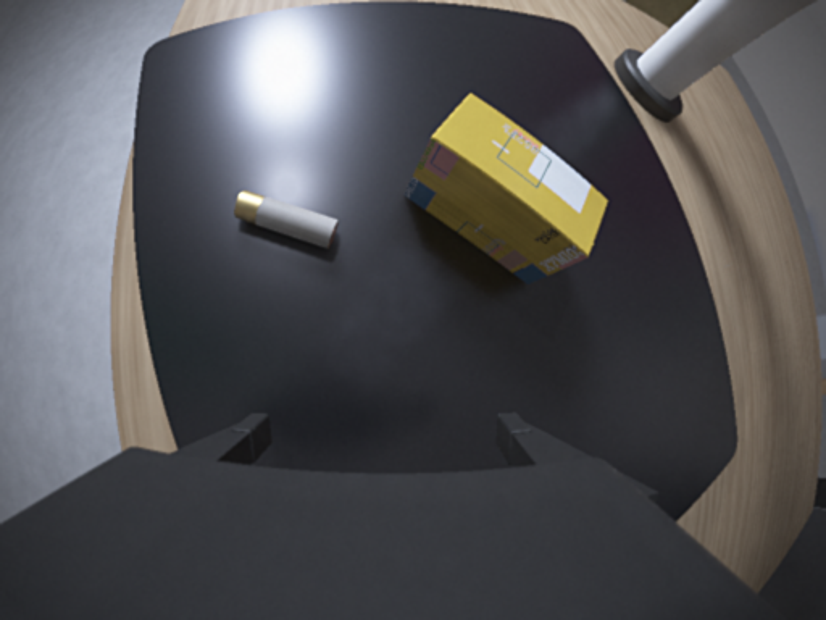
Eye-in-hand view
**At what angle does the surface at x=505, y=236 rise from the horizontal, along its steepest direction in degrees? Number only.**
90

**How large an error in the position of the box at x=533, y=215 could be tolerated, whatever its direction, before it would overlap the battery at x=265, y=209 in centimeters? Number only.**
4.0

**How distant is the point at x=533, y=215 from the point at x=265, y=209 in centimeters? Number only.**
12.0

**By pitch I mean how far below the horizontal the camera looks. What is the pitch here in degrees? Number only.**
73

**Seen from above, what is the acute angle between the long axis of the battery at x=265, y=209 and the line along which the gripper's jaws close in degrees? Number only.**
17

